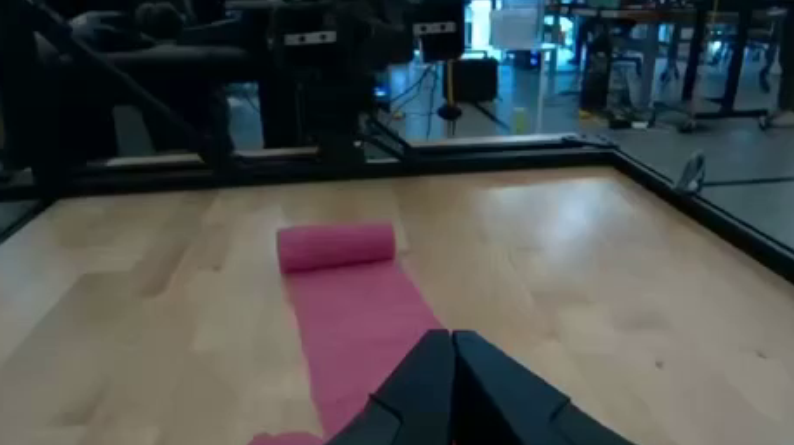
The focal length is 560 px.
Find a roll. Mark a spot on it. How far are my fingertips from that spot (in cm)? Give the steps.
Where the fingertips would meet: at (451, 350), depth: about 10.9 cm
Roll: at (337, 246), depth: about 48.8 cm
Forward = object depth - fingertip depth = 48.8 - 10.9 = 37.9 cm
Right of the fingertips: about -6.2 cm
Down from the fingertips: about -2.6 cm
Straight-line distance = sqrt(forward^2 + right^2 + down^2) = sqrt(37.9^2 + (-6.2)^2 + (-2.6)^2) = 38.5 cm
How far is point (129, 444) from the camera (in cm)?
31.1
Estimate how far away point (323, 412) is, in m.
0.329
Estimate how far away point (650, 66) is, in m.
4.430
